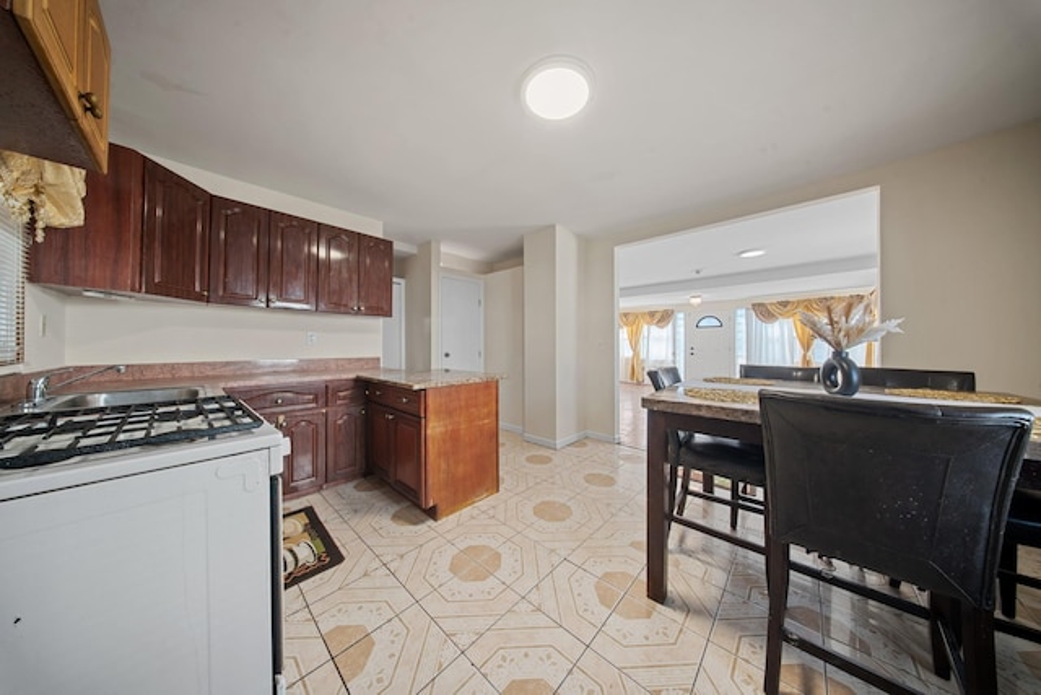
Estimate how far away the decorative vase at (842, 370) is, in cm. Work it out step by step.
Edges: (840, 350), (840, 395)
True size ≈ 18.9 cm
Size in pixels = 395 - 350 = 45 px
Focal length ≈ 320 px
Depth = focal length * true size / size in pixels = 320 * 18.9 / 45 = 134.4 cm
